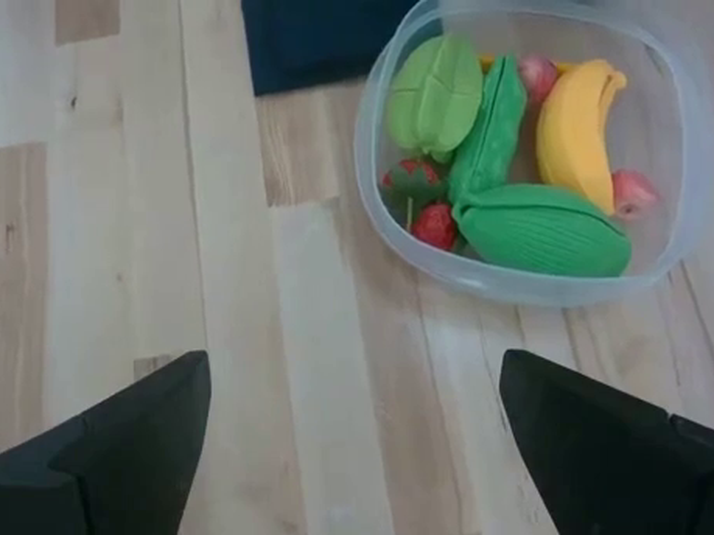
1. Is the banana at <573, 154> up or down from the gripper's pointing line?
Up.
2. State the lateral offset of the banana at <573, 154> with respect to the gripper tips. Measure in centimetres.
Right 12.9 centimetres.
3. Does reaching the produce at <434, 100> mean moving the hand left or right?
Right.
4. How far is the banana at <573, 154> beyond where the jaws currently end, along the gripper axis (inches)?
7.0 inches.
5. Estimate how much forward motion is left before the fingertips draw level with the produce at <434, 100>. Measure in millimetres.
190 millimetres.
